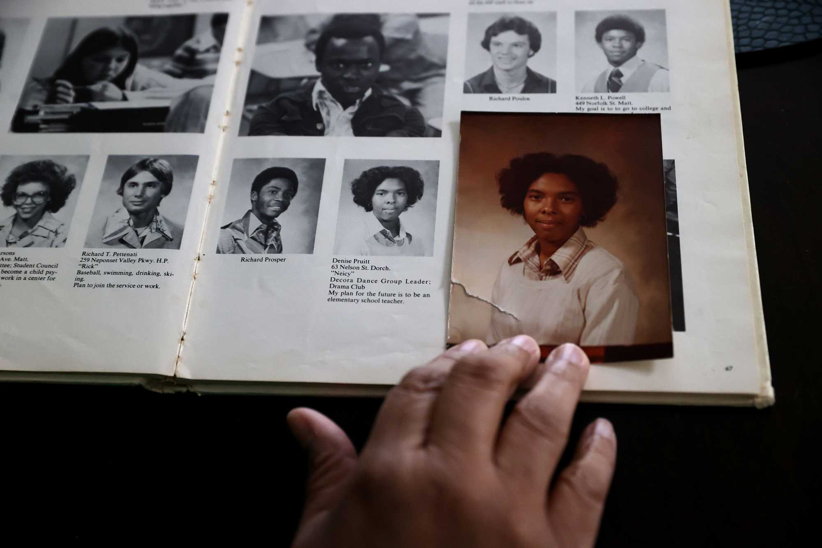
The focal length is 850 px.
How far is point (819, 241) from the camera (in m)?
0.362
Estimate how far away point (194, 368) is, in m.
0.358
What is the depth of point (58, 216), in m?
0.393
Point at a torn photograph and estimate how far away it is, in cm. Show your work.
Position in the image: (562, 233)
Endpoints: (527, 114), (596, 359)
Span in pixels = √((596 − 527)² + (359 − 114)²) = 255 px
Actual span ≈ 10.8 cm
Depth = focal length × actual span ÷ span in pixels = 850 × 10.8 ÷ 255 = 36.0 cm
